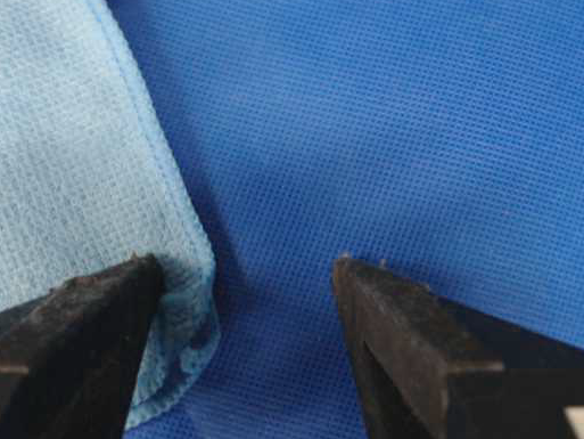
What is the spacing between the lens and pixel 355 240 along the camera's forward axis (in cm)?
16.5

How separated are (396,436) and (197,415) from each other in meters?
0.048

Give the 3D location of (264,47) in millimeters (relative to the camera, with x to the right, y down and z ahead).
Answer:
(-6, -40, 172)

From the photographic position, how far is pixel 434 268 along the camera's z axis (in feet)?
0.543

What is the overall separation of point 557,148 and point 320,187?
0.182 feet

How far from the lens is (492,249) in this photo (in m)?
0.167

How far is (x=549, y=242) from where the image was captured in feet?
0.554

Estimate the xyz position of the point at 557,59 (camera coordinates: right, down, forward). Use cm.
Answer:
(6.2, -3.7, 17.8)

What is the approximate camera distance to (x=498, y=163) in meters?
0.171

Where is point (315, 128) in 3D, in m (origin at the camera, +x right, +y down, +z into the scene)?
(0.005, -0.021, 0.169)

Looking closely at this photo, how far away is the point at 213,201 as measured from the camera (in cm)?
16.4

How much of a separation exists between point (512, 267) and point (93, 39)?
0.341 ft

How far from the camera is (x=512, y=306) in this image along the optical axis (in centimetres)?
17.0

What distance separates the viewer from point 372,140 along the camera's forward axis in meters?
0.170

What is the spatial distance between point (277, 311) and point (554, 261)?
0.208ft

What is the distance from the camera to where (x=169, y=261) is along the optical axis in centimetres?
15.7

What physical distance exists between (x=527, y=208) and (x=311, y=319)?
0.182 feet

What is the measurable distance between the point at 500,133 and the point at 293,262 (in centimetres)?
5.7
